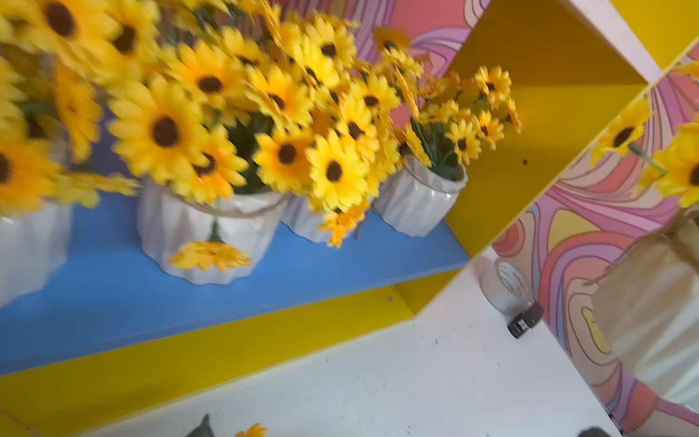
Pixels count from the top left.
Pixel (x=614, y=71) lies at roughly 32.2 centimeters from the camera.
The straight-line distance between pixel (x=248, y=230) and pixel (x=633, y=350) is 24.1 centimeters.
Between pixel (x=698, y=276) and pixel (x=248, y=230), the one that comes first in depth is pixel (x=698, y=276).
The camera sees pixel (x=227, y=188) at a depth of 19.9 centimeters.
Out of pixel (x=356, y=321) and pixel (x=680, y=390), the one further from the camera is pixel (x=356, y=321).
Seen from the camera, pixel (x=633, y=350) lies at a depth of 18.6 centimeters.
